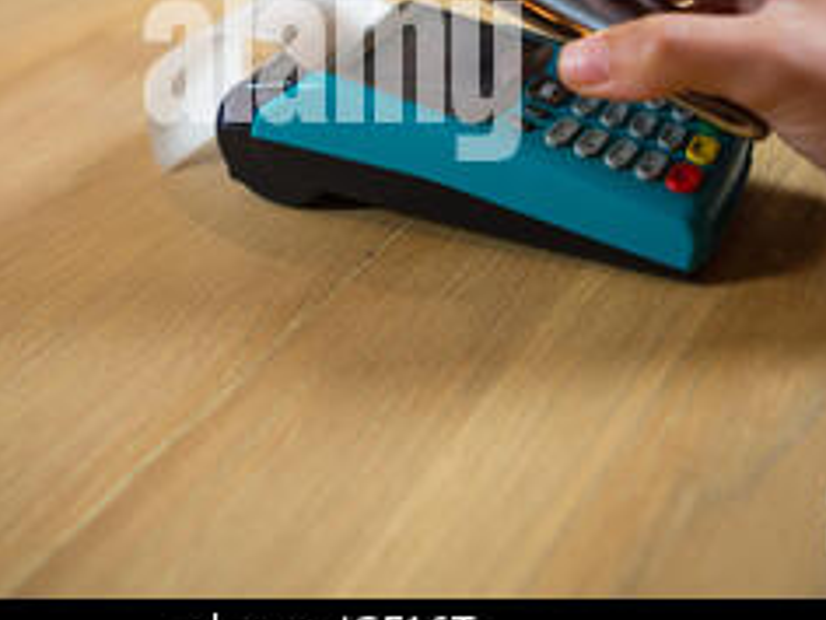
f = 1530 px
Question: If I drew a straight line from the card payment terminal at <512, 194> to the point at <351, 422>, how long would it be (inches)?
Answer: Approximately 3.6 in.

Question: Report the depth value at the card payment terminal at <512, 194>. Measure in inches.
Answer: Approximately 19.0 in.

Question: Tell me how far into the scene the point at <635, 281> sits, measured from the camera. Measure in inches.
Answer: Approximately 18.8 in.

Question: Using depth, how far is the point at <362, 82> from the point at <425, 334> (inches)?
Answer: Approximately 3.5 in.

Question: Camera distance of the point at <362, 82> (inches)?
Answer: Approximately 19.8 in.

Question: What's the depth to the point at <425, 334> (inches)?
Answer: Approximately 18.4 in.

